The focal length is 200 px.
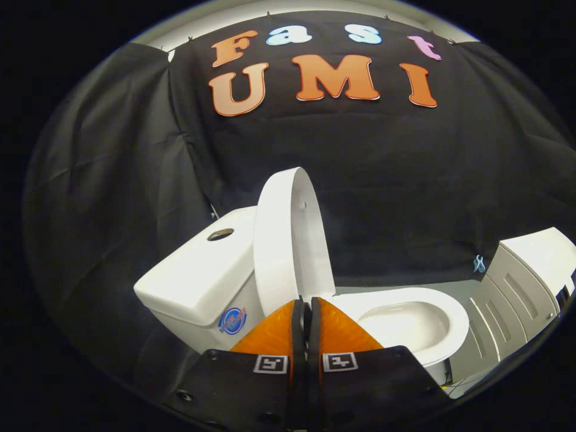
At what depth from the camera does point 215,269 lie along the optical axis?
0.651 feet

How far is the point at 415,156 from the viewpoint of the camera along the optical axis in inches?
29.05

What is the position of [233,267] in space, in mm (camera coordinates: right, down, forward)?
(-61, 65, 204)

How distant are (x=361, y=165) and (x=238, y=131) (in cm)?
61.4

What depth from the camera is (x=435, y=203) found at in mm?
794

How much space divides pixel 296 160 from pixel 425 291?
78.1cm

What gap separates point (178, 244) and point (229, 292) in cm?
77.4

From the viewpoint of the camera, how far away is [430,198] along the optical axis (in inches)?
31.22

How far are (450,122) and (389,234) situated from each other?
0.795 metres

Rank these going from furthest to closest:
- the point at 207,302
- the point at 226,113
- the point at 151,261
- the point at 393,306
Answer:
the point at 226,113, the point at 151,261, the point at 393,306, the point at 207,302

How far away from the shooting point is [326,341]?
81 mm

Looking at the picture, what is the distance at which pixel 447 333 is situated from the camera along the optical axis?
25.7 cm

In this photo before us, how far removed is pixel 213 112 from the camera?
0.837 meters

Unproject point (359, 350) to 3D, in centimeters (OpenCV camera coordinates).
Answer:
(3.3, 7.5, 6.9)

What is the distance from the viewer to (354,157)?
0.805 m

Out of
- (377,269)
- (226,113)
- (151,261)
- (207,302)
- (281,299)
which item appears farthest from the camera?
(377,269)

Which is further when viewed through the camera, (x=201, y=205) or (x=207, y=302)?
(x=201, y=205)

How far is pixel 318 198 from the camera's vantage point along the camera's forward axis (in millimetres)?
921

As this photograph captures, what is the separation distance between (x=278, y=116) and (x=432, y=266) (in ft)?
4.190

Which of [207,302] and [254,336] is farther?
[207,302]

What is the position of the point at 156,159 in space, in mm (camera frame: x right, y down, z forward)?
(-619, -303, 729)

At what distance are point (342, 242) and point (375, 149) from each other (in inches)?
22.22

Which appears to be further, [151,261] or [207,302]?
[151,261]
